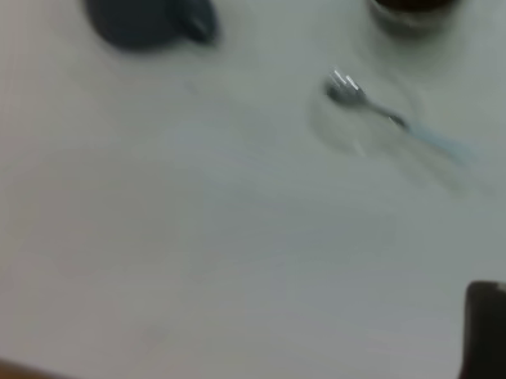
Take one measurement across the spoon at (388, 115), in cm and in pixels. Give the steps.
True span: about 12.8 cm
Opposite edges: (326, 80), (467, 159)
Span in pixels = sqrt((467 - 326)^2 + (159 - 80)^2) = 162 px
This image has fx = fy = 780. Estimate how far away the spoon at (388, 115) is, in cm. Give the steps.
Distance from the camera = focal length * true span / span in pixels = 780 * 12.8 / 162 = 61.6 cm
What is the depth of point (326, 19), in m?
0.659
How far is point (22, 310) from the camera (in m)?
0.505
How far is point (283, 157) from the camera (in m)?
0.579
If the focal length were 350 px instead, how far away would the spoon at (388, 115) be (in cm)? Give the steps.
Distance from the camera = focal length * true span / span in pixels = 350 * 12.8 / 162 = 27.7 cm
